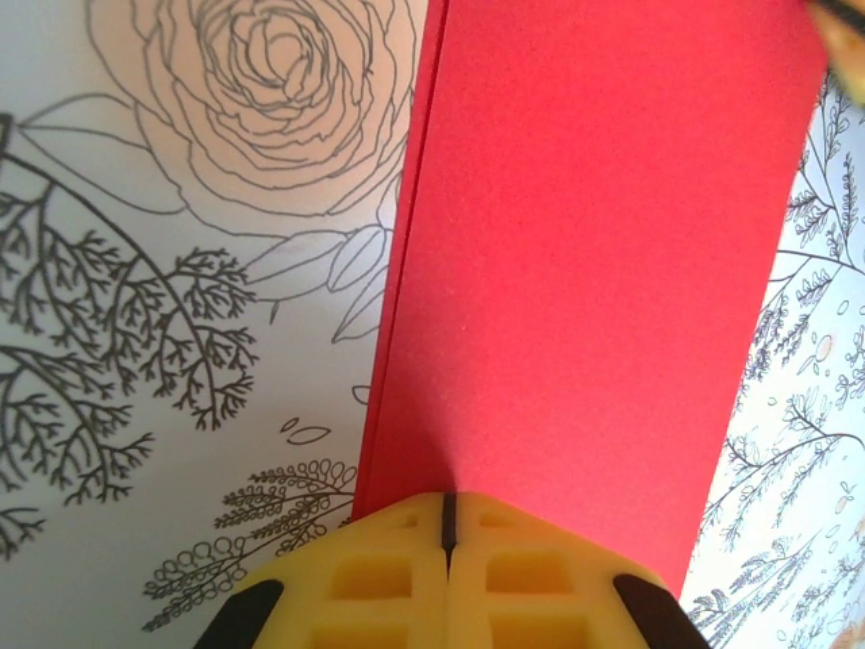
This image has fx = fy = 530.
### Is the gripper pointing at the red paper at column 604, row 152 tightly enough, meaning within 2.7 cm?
No

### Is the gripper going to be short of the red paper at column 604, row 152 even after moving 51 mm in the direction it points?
No

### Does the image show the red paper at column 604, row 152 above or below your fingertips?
Above

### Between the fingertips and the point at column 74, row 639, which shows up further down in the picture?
The point at column 74, row 639

